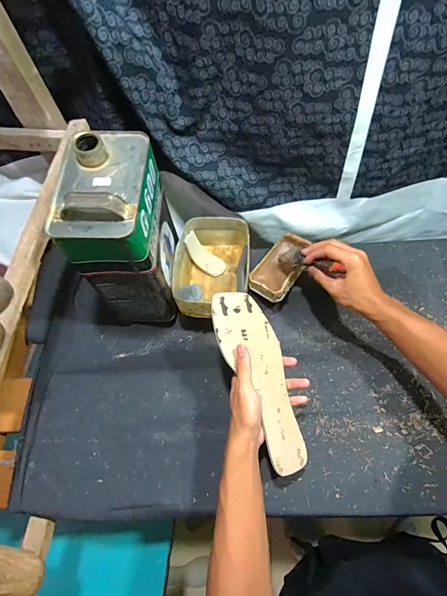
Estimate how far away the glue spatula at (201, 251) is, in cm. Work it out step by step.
Endpoints: (184, 237), (221, 275)
Actual size ≈ 9.8 cm
Size in the image = √((221 - 184)² + (275 - 237)²) = 53 px
Focal length ≈ 340 px
Distance from the camera = focal length × actual size / size in the image = 340 × 9.8 / 53 = 62.9 cm
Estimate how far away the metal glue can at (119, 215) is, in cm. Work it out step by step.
Endpoints: (122, 131), (122, 321)
Actual size ≈ 28.9 cm
Size in the image = 321 - 131 = 190 px
Distance from the camera = focal length × actual size / size in the image = 340 × 28.9 / 190 = 51.7 cm
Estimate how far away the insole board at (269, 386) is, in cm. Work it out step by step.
Endpoints: (223, 292), (302, 469)
Actual size ≈ 26.1 cm
Size in the image = √((302 - 223)² + (469 - 292)²) = 194 px
Distance from the camera = focal length × actual size / size in the image = 340 × 26.1 / 194 = 45.7 cm
